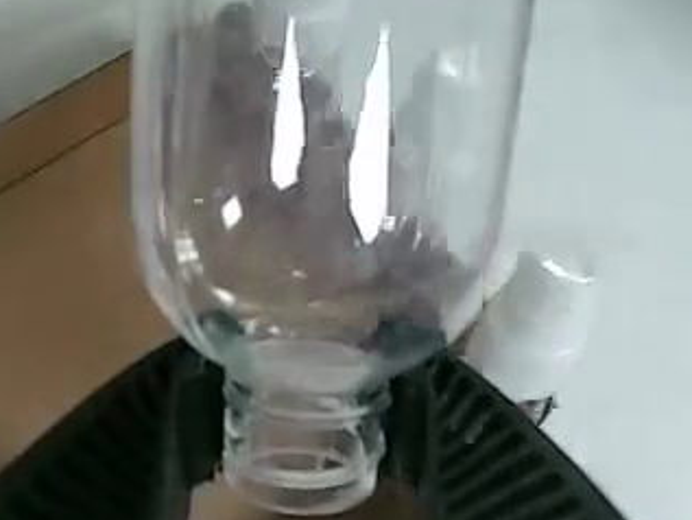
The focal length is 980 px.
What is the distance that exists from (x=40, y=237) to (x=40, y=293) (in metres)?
0.02

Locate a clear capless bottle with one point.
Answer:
(343,22)

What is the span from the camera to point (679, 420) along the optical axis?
36.9 cm

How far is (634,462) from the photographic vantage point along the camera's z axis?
356mm

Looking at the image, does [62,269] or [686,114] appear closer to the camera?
[62,269]

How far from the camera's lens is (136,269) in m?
0.32

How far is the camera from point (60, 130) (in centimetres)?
30.1

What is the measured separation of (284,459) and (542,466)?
0.03 meters

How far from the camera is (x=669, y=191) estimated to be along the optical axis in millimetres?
400

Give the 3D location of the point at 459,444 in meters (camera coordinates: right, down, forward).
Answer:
(0.012, 0.020, 0.109)

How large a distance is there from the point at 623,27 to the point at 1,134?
0.869 feet

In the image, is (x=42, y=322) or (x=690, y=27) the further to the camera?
(x=690, y=27)

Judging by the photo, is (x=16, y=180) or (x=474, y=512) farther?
(x=16, y=180)

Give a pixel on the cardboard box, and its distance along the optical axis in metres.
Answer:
(3,324), 0.297 metres

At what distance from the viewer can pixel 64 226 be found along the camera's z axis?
1.018 ft

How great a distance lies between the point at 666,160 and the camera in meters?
0.40

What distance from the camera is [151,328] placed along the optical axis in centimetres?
31.2

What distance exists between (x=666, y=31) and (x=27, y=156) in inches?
10.90

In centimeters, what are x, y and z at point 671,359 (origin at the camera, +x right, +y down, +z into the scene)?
(12.4, 3.8, 37.5)
